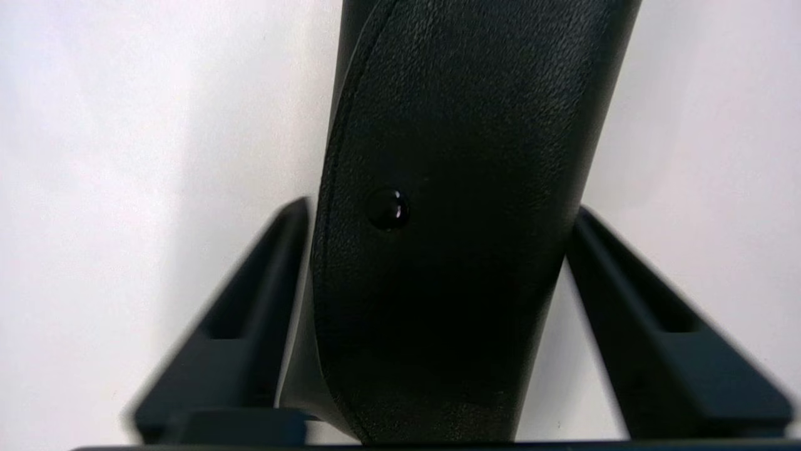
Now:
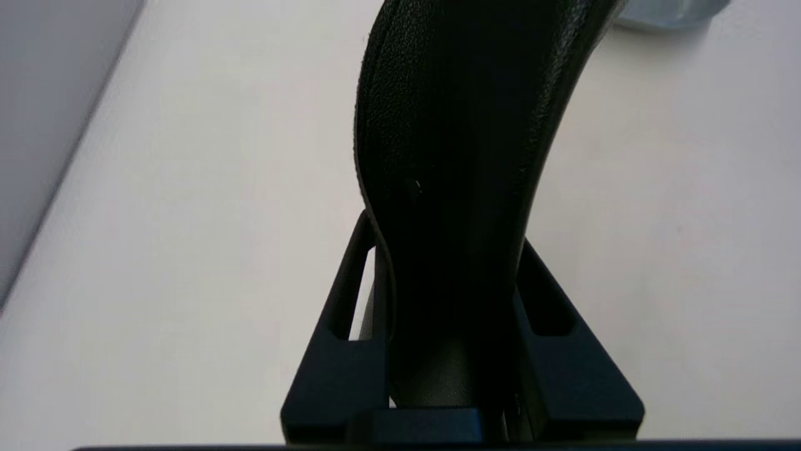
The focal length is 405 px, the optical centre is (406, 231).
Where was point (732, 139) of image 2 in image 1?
out of view
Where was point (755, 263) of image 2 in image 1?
out of view
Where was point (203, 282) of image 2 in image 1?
out of view
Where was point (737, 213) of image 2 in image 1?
out of view
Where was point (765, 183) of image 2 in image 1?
out of view
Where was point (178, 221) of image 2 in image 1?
out of view
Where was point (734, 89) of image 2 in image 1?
out of view
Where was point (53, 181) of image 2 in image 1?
out of view
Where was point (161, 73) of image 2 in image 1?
out of view
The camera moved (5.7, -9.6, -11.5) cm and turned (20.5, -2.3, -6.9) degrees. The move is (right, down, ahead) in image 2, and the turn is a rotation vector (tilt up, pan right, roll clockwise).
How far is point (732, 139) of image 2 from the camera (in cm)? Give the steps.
Same point in image 1: out of view, so can't triangulate
Depth ≈ 25.8 cm
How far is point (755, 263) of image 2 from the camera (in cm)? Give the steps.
Same point in image 1: out of view, so can't triangulate
Depth ≈ 25.0 cm
